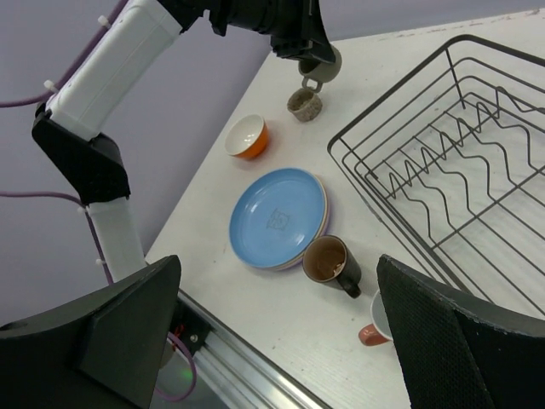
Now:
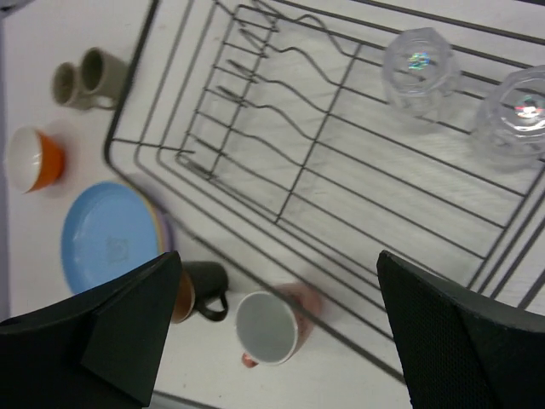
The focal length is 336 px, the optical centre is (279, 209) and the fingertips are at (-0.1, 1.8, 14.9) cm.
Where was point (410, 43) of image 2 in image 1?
out of view
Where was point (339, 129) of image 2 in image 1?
[523, 200]
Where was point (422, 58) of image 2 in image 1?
out of view
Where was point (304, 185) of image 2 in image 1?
[471, 230]
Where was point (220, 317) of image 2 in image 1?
[353, 295]
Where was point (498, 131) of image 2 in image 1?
out of view
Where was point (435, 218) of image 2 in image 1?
out of view
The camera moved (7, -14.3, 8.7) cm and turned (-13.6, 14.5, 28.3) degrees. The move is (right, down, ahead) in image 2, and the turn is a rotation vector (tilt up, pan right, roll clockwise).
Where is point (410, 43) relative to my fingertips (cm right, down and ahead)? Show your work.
Match in image 1: out of view, so can't triangulate
Depth by eye ≈ 24.0 cm
Right of the camera ≈ 9.5 cm
Down from the camera ≈ -12.1 cm
Offset = (right, down, depth) − fingertips = (9.5, -12.1, 24.0) − (-0.1, 1.8, 14.9) = (9.6, -13.9, 9.1) cm
Between the fingers? no
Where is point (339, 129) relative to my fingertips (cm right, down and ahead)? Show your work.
Match in image 1: (523, 200)
Lens distortion: small
With the camera's turn undone = (523, 200) rotated by (13.6, -14.5, -28.3) degrees = (377, 37)
Shift in y = 37 − 129 = -92 px
Pixels from centre = 37 − 209 = -172 px
Depth = (focal length × move down − pixels from centre × move ahead) ÷ shift = (336 × (-14.3) − (-172) × 8.7) ÷ (-92) = (-4804.8 − (-1496.4)) ÷ (-92) = -3308.4 ÷ (-92) = 36.0 cm
Right of the camera = (x − centre x) × depth ÷ focal length = (339 − 279) × 36.0 ÷ 336 = 6.4 cm
Down from the camera = (y − centre y) × depth ÷ focal length = (129 − 209) × 36.0 ÷ 336 = -8.6 cm
Offset = (right, down, depth) − fingertips = (6.4, -8.6, 36.0) − (-0.1, 1.8, 14.9) = (6.5, -10.4, 21.1) cm
Between the fingers? no
